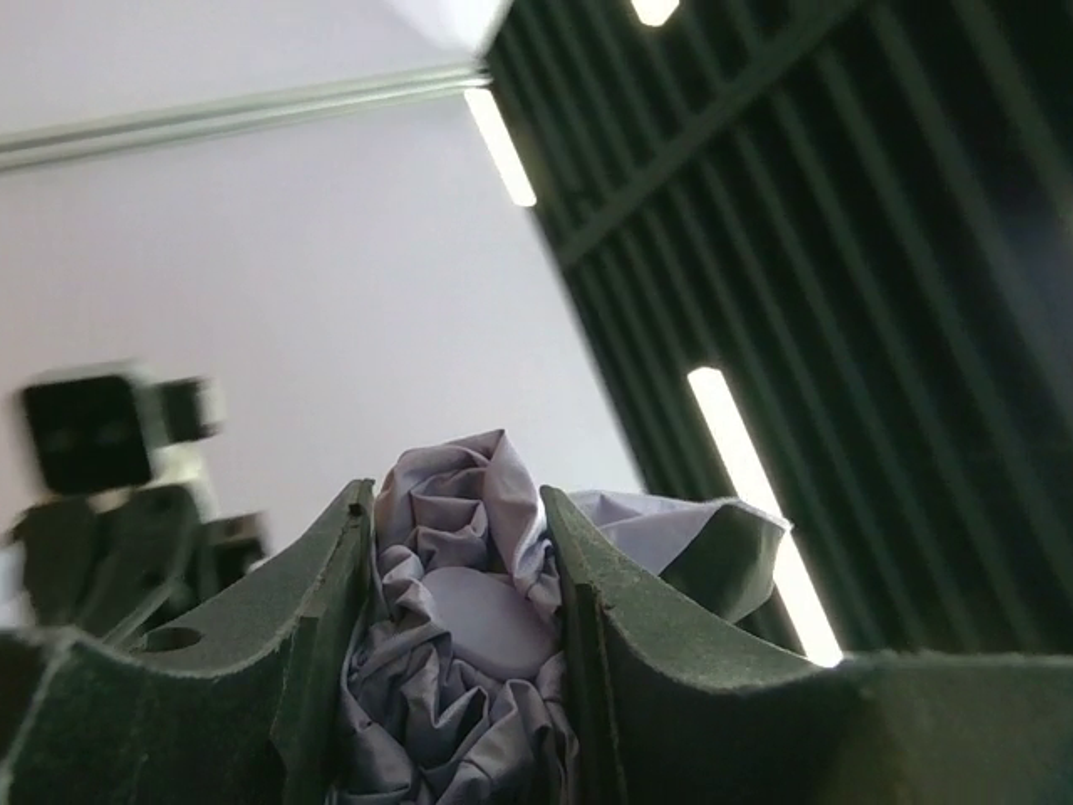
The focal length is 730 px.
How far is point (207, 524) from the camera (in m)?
0.229
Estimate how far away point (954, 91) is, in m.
1.408
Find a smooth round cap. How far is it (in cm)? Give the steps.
Pixel: (502, 638)
Opposite edges: (429, 572), (539, 670)
Span in pixels = sqrt((539 - 429)^2 + (670 - 572)^2) = 147 px
Real span: about 2.3 cm
Depth = focal length * real span / span in pixels = 730 * 2.3 / 147 = 11.4 cm
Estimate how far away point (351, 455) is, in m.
0.815
